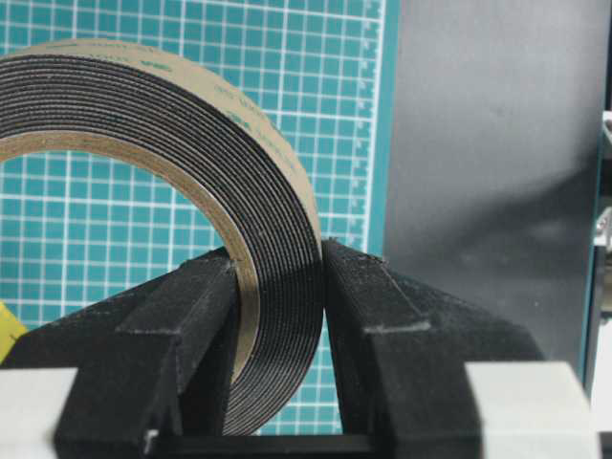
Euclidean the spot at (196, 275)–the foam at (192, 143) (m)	0.027
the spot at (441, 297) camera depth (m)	0.110
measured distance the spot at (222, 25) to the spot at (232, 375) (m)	0.205
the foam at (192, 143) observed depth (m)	0.121
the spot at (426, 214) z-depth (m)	0.320
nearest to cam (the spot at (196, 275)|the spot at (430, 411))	spot at (430, 411)
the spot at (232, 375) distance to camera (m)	0.143
